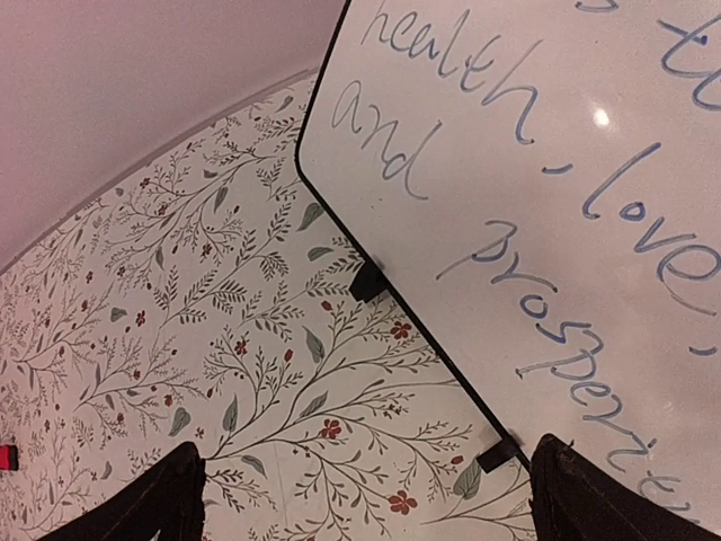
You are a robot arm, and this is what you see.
If this photo were rotated 180 degrees, would the floral cloth near (186, 310) end up left of centre?
no
If this image were projected onto a see-through screen, is the whiteboard near (516, 152) on the right or left for viewers on the projector's side?
right
A crop window starts centred on the image; to bring it closer to the whiteboard near (516, 152), should it slide right or left?
right
